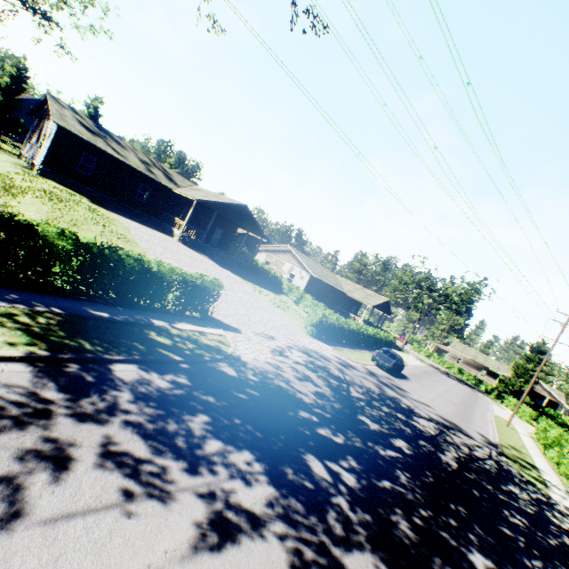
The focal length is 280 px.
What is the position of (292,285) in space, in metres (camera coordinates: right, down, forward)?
(1.03, 0.16, 34.66)

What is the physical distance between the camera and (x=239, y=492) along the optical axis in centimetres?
503

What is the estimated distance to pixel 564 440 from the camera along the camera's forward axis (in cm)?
1958

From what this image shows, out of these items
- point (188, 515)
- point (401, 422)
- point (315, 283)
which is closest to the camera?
point (188, 515)

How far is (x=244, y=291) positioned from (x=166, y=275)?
12.8 m

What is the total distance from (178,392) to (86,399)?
79.1 inches

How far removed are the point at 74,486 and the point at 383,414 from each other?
12.0 meters

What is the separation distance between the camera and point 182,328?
10.6m

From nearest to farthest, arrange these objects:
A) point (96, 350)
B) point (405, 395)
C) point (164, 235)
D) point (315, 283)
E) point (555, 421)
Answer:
point (96, 350) → point (405, 395) → point (164, 235) → point (315, 283) → point (555, 421)

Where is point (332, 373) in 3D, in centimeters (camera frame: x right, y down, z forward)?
(256, 472, 1502)

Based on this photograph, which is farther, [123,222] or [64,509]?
[123,222]

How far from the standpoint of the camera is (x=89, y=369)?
6.20 metres

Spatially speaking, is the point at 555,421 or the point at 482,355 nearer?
the point at 555,421

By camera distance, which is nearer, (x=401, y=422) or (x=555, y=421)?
(x=401, y=422)

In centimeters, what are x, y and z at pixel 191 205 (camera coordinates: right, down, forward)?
(-1044, -884, 3197)

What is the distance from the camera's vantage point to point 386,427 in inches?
452

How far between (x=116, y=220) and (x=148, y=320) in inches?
577

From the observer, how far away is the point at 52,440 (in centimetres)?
427

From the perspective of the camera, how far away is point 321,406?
33.6 ft

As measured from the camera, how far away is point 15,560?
2900mm

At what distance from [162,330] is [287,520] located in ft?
22.2

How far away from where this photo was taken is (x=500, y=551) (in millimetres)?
7109

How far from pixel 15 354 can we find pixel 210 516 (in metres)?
4.68
